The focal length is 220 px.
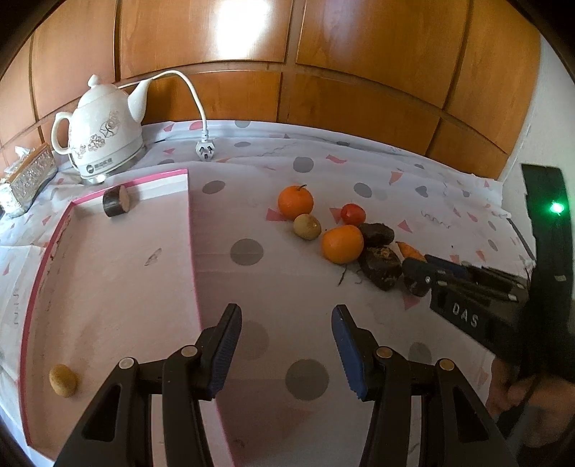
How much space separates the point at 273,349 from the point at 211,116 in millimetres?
441

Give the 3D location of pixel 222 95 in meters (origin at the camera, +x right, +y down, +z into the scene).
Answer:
(-0.125, -0.307, 0.346)

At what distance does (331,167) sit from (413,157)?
281 millimetres

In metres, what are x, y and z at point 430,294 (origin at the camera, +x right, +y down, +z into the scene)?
(0.155, 0.047, 0.196)

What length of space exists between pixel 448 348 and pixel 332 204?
0.22 meters

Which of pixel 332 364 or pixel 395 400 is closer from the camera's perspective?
pixel 395 400

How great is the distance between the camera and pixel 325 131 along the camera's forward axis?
0.40 meters

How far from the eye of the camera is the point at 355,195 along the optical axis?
0.30 m

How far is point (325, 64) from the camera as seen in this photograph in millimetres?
305

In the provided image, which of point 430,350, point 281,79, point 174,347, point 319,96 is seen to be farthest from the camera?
point 319,96

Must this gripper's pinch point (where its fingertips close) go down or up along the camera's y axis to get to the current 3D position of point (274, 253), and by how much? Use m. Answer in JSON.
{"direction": "up", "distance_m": 0.032}

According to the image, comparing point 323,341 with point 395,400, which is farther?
point 323,341

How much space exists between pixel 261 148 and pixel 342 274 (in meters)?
0.27

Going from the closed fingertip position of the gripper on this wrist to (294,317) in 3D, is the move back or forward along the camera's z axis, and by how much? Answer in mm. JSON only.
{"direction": "forward", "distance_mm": 32}

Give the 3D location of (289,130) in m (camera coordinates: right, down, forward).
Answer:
(0.007, -0.239, 0.394)

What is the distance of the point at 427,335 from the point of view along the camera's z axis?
0.16m

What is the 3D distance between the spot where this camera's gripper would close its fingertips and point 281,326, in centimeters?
3.4

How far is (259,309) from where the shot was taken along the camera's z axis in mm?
163

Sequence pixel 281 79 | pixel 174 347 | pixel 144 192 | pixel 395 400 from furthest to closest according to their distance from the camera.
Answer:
pixel 281 79, pixel 144 192, pixel 174 347, pixel 395 400

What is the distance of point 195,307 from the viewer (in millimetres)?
154

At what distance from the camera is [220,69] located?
0.31 m

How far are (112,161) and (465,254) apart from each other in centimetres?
58.4

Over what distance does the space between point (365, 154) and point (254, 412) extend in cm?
43.9

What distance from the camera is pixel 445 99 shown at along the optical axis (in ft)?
1.06

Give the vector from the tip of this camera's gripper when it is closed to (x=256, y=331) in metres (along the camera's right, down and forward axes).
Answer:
(-0.021, 0.024, 0.021)

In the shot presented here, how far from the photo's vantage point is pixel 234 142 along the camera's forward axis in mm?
363
